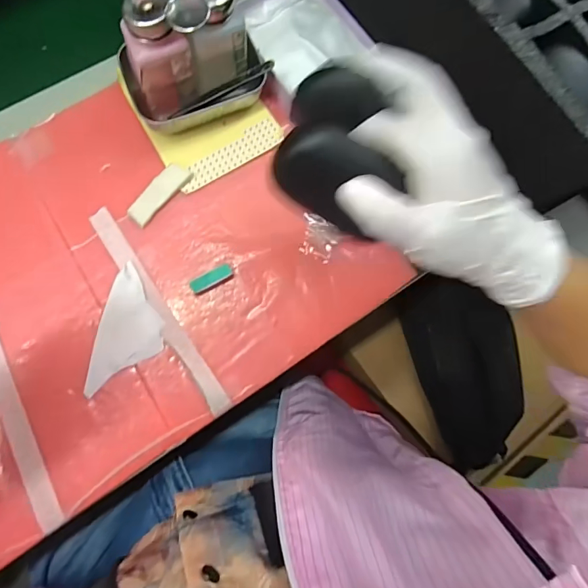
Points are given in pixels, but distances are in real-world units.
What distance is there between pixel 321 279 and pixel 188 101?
0.221 meters

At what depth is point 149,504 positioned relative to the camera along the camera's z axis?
43.8cm

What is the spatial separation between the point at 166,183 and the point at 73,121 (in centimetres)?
12.5

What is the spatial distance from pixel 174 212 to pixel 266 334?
149 millimetres

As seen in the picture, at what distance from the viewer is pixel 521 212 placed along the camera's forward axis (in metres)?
0.245

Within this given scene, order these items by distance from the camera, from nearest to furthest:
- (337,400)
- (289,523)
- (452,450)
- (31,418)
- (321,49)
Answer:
(289,523)
(31,418)
(321,49)
(337,400)
(452,450)

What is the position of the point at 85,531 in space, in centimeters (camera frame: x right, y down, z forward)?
(-22.3, 24.1, 46.9)

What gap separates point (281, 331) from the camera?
406 millimetres

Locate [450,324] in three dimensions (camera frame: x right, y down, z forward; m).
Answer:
(0.186, 0.028, 0.555)

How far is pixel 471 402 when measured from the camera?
0.575 metres

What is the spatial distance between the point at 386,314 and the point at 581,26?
1.298ft

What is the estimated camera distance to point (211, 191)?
407 millimetres

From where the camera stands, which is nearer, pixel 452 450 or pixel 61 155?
pixel 61 155

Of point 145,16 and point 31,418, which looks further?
point 31,418

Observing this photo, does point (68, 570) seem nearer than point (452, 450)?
Yes

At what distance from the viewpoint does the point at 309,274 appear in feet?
1.348

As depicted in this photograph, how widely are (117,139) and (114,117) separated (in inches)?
1.03

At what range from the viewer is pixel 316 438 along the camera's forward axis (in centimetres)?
35.5

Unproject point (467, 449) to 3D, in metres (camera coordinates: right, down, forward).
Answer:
(0.209, 0.184, 0.601)

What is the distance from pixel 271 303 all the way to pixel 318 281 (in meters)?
0.051

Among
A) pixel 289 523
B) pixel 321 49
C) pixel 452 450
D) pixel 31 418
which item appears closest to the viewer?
pixel 289 523

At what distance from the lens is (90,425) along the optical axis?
0.372m

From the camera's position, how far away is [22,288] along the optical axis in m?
0.379
